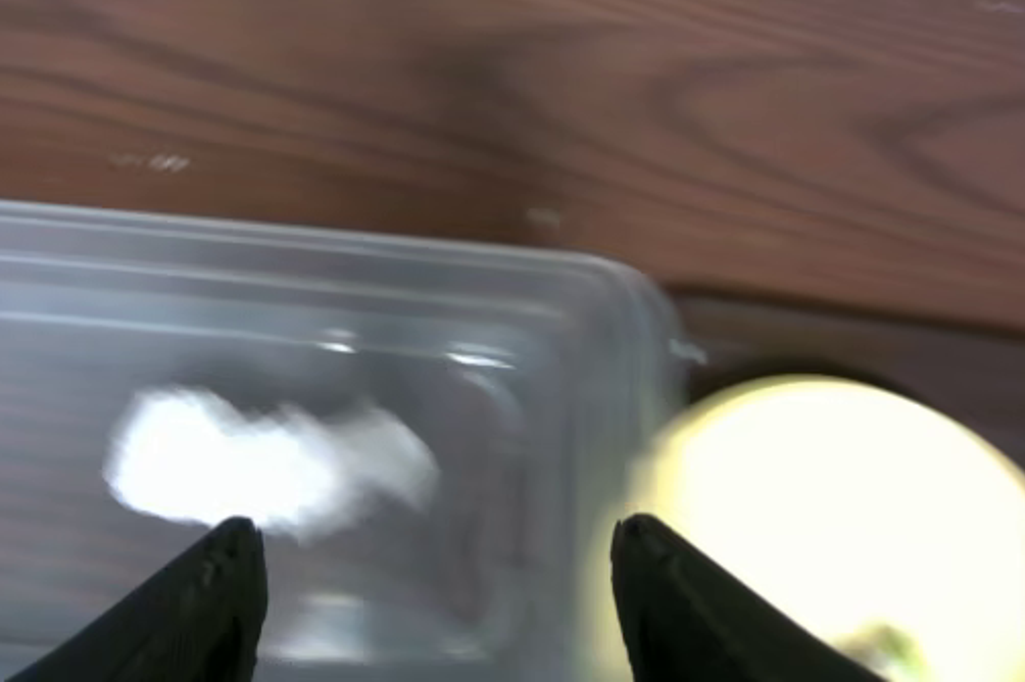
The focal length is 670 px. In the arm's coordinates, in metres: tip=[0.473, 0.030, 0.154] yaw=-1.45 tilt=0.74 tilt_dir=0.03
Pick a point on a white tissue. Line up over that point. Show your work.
White tissue: at (286, 468)
Where the gripper would land: (395, 524)
Gap right in the image: about -0.040 m
Gap up in the image: about 0.020 m
Image right, in the arm's axes = (cos(yaw), sin(yaw)) = (cos(-1.45), sin(-1.45)) = (0.121, -0.993)
Image up, in the arm's axes = (-sin(yaw), cos(yaw)) = (0.993, 0.121)
Move = gap right * image right + gap up * image up = -0.040 * (0.121, -0.993) + 0.020 * (0.993, 0.121) = (0.015, 0.042) m
New position = tip + move = (0.473, 0.030) + (0.015, 0.042) = (0.488, 0.072) m
Length of the move = sqrt(0.015^2 + 0.042^2) = 0.045 m
Lined up already (within 0.02 m)? 0.045 >= 0.02, so no
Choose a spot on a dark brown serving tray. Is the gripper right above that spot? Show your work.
Dark brown serving tray: at (997, 378)
Where the gripper would land: (395, 524)
Gap right in the image: about 0.249 m
Gap up in the image: about 0.058 m
Image right, in the arm's axes = (cos(yaw), sin(yaw)) = (cos(-1.45), sin(-1.45)) = (0.121, -0.993)
Image up, in the arm's axes = (-sin(yaw), cos(yaw)) = (0.993, 0.121)
Move = gap right * image right + gap up * image up = 0.249 * (0.121, -0.993) + 0.058 * (0.993, 0.121) = (0.088, -0.240) m
New position = tip + move = (0.473, 0.030) + (0.088, -0.240) = (0.561, -0.210) m
Length of the move = sqrt(0.088^2 + (-0.240)^2) = 0.256 m
Lined up (within 0.02 m)? 0.256 >= 0.02, so no
